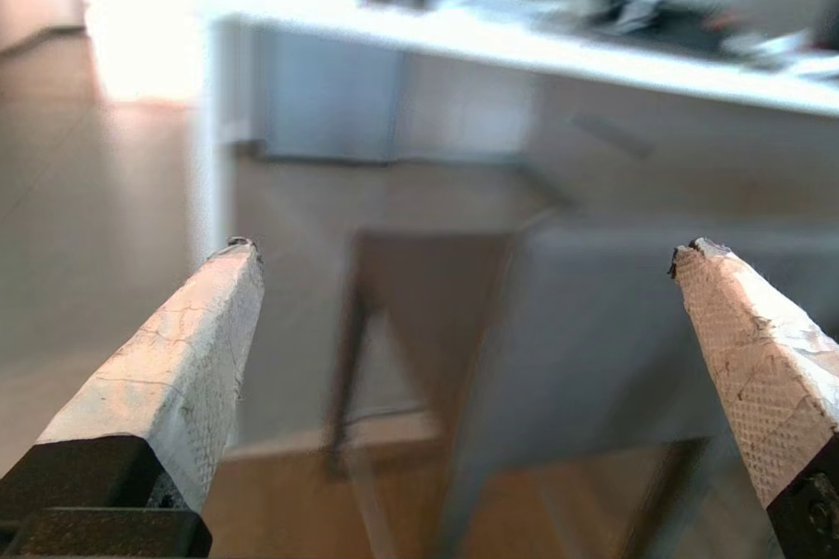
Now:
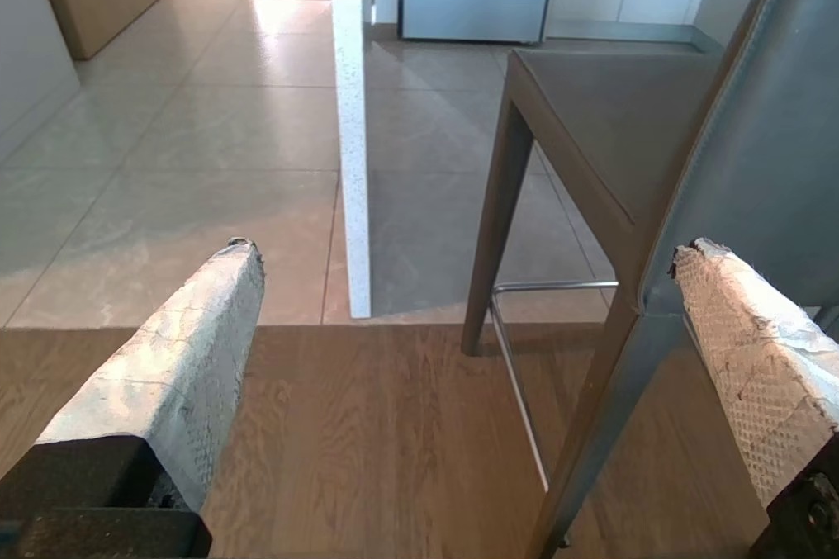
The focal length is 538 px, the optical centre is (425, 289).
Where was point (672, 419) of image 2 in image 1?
[511, 525]
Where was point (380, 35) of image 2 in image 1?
[243, 152]
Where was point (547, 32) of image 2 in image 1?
[399, 154]
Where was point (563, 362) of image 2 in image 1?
[415, 479]
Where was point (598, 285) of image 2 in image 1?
hidden
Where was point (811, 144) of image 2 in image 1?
[545, 367]
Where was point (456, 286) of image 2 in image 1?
[314, 410]
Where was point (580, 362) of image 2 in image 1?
[430, 478]
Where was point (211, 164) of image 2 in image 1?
[53, 290]
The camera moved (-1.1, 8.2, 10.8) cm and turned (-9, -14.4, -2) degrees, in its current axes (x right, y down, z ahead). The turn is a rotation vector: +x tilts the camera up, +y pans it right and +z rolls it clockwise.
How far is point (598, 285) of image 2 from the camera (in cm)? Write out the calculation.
Same point in image 1: hidden, so can't triangulate
Depth ≈ 114.3 cm
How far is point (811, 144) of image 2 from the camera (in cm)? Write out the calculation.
Same point in image 1: (545, 367)
Lens distortion: small
Without the rotation = (545, 367) rotated by (9, 14.4, 2) degrees = (695, 292)
Shift in y = 292 - 144 = 148 px
Pixels from centre = 292 - 289 = 3 px
Depth = (focal length · move down - pixels from centre · move ahead) / shift = (538 · 8.2 - 3 · 10.8) / 148 = (4411.6 - 32.4) / 148 = 4379.2 / 148 = 29.6 cm
